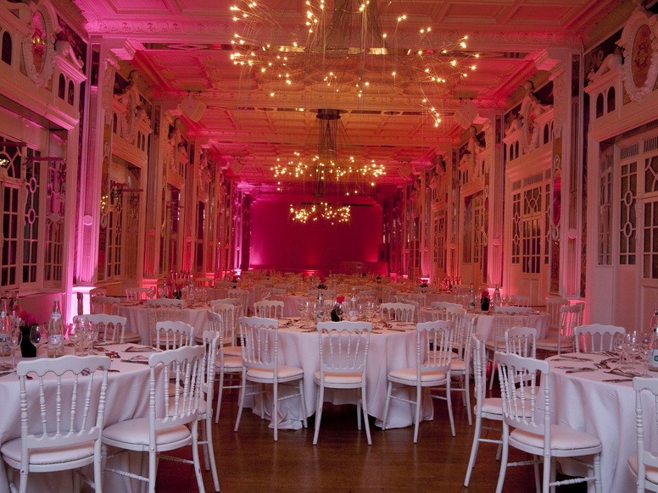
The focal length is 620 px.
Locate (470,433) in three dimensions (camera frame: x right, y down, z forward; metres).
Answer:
(1.29, 1.71, 5.68)

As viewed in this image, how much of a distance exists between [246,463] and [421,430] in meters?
1.81

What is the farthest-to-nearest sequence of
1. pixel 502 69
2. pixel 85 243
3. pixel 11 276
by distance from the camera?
pixel 502 69, pixel 85 243, pixel 11 276

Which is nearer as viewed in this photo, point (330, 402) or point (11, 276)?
point (330, 402)

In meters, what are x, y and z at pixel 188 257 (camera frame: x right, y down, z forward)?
(-3.74, 0.31, 16.40)

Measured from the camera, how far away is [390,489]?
4.21 meters

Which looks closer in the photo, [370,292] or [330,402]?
[330,402]

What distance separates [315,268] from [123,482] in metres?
29.6

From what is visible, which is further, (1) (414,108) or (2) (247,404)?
(1) (414,108)

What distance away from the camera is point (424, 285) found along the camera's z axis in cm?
1310

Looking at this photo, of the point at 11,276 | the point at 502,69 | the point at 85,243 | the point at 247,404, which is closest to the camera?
the point at 247,404

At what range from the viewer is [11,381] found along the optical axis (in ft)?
11.0

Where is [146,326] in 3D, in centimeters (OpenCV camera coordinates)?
(-223, 98, 749)

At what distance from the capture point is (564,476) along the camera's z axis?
14.8ft

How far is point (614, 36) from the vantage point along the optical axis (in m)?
8.48

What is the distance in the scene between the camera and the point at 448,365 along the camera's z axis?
224 inches

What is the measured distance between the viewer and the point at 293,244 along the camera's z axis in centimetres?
3335

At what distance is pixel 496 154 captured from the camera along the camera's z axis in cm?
1318

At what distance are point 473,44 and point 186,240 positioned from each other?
9492 millimetres

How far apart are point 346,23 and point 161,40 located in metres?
5.67

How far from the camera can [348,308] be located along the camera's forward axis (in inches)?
263

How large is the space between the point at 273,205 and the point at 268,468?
29349mm

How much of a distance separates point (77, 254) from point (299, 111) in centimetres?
685
